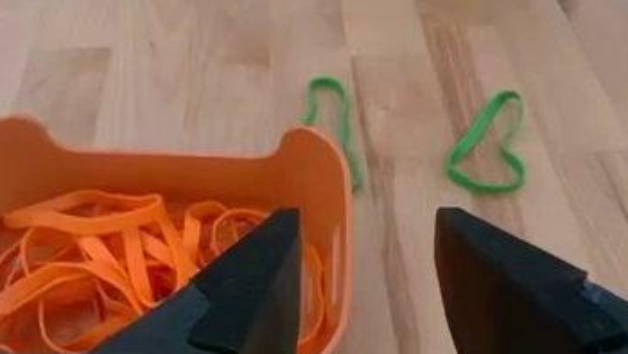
[INFO] sensor-to-surface at (305, 101) distance: 0.316 m
[INFO] camera depth of the surface at (467, 300): 0.090 m
[INFO] the surface at (392, 203) range from camera: 0.279 m
[INFO] straight-line distance the surface at (467, 300) to the surface at (248, 67): 0.261 m
[INFO] estimated depth of the surface at (104, 300): 0.220 m
[INFO] the surface at (431, 87) depth from viewpoint: 0.323 m
[INFO] estimated depth of the surface at (435, 61): 0.335 m
